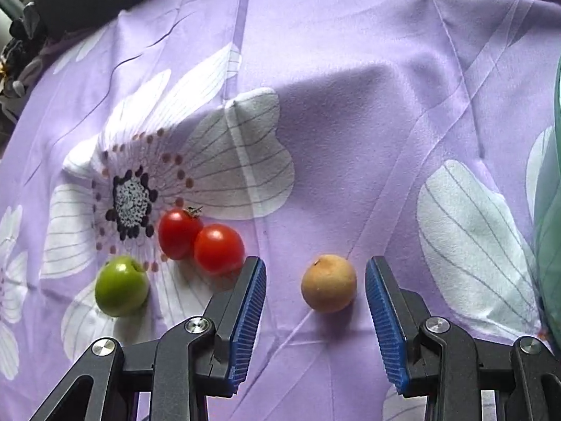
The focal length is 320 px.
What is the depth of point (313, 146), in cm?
17.2
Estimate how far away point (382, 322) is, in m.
0.090
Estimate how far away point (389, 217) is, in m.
0.143
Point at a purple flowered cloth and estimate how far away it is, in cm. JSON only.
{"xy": [352, 91], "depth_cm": 16.7}
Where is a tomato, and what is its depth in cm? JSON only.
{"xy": [218, 247], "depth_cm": 15.6}
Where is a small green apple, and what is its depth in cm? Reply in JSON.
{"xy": [123, 280], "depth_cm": 15.7}
